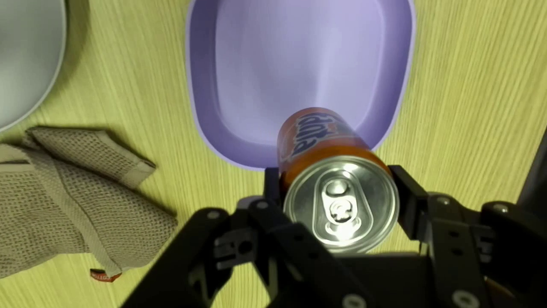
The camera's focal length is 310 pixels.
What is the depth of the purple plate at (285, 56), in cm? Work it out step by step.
Physical size ≈ 18.0 cm
Opposite edges: (188, 84), (405, 84)
Apparent size = 405 - 188 = 217 px
Depth = focal length × physical size / apparent size = 310 × 18.0 / 217 = 25.7 cm
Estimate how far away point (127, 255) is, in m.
0.352
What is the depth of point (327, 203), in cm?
14.9
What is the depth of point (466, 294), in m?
0.071
